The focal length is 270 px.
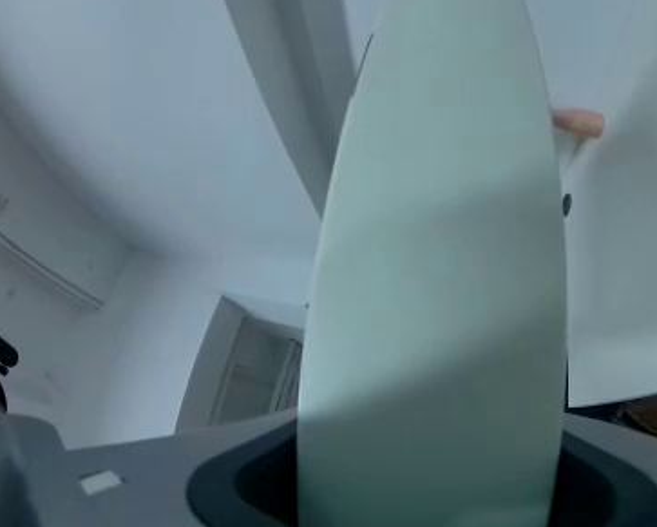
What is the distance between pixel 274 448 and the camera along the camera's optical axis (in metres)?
0.075

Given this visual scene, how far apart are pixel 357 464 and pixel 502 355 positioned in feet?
0.174

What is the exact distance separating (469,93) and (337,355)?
0.349 feet

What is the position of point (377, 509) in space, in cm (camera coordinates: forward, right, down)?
(6.4, 0.8, 7.2)

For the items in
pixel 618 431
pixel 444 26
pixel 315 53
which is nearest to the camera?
pixel 618 431

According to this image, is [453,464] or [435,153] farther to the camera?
[435,153]

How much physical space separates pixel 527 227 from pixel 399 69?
85 mm

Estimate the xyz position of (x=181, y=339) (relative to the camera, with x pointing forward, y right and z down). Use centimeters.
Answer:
(144.9, -79.0, 38.1)

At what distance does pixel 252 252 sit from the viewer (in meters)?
1.333

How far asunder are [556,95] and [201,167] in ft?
3.263

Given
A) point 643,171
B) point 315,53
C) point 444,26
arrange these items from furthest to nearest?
point 315,53, point 643,171, point 444,26

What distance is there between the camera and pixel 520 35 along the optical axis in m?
0.084

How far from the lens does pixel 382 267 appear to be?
0.266ft

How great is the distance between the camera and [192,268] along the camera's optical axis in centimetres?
164.9

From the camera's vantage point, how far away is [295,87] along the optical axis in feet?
2.162

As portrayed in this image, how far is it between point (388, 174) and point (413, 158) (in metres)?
0.011

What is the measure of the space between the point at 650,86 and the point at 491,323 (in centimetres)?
55.6

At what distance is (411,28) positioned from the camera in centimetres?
10.4

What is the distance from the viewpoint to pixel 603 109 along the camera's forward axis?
346 mm

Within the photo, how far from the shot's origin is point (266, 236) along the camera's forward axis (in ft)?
3.736

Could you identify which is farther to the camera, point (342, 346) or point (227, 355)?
point (227, 355)

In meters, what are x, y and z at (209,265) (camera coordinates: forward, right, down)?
(1.516, -0.640, 0.006)

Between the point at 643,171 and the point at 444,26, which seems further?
the point at 643,171
